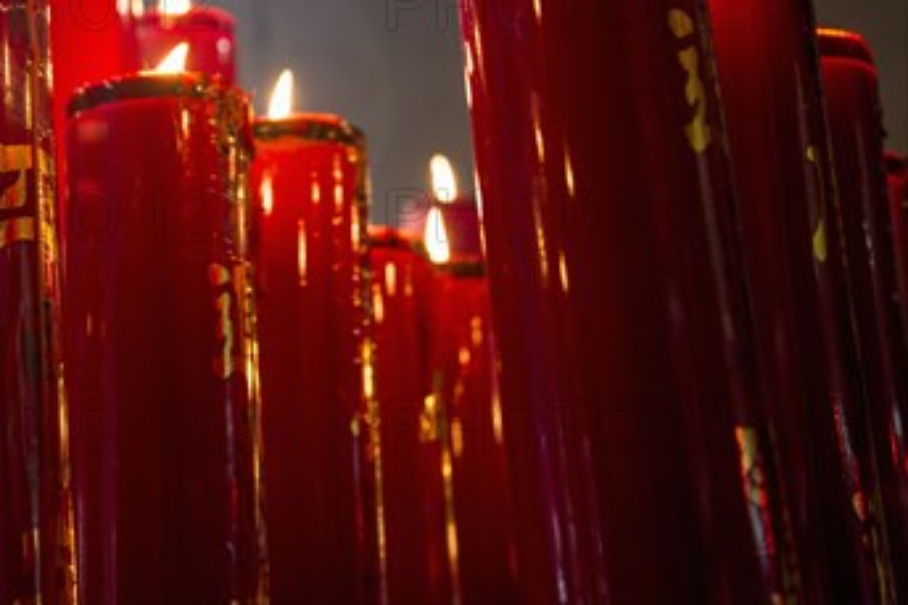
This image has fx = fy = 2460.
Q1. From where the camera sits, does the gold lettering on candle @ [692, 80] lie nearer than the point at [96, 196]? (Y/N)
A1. Y

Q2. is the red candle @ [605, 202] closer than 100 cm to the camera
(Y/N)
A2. Y

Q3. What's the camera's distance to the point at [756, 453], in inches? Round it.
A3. 30 in

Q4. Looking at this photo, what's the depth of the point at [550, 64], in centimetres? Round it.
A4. 80 cm

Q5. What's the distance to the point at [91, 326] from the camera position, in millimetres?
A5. 955 mm

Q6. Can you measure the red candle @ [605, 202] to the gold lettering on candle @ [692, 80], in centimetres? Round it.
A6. 5 cm

